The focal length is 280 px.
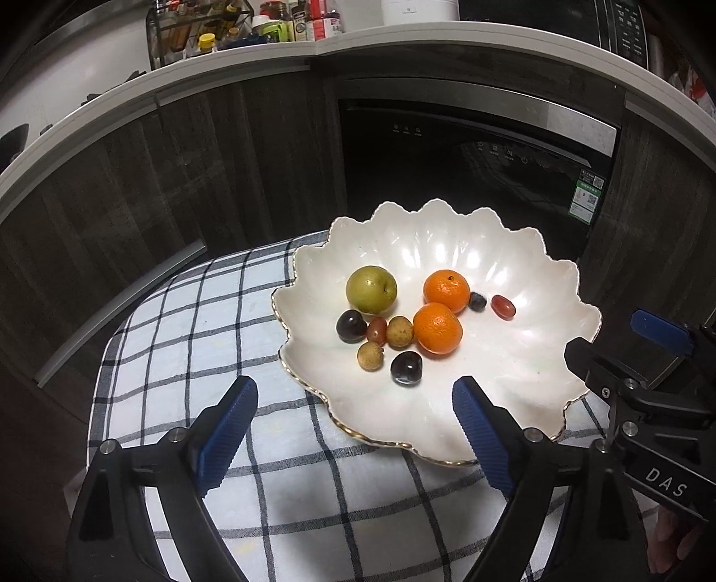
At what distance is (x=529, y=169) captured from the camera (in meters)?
0.35

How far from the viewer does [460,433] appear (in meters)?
0.18

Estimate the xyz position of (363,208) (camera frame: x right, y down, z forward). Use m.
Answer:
(0.024, -0.265, 0.723)

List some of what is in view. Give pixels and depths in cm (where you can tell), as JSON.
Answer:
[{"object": "white scalloped bowl", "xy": [528, 358], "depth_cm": 21.5}, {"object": "green apple", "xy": [371, 288], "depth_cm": 24.6}, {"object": "black dishwasher", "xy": [470, 178], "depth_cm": 44.7}, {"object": "white counter", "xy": [402, 38]}, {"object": "checked cloth", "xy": [188, 340], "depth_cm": 27.4}]

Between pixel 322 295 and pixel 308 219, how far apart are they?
532 mm

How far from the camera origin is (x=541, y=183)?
0.35 metres

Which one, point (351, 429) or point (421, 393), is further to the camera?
point (421, 393)

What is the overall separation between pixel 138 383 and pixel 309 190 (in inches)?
24.28

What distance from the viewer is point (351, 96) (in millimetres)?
500

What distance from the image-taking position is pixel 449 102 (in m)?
0.37

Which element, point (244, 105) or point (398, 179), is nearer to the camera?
point (244, 105)

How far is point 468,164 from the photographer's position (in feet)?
1.41

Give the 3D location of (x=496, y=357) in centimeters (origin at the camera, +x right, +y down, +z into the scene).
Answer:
(13.1, 4.9, 22.7)

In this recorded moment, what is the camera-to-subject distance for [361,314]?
27.1 centimetres

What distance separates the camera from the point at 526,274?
25.7 centimetres

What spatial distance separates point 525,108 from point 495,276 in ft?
0.96

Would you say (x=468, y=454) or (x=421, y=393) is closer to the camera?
(x=468, y=454)

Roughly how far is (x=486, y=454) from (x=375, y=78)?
0.64 metres
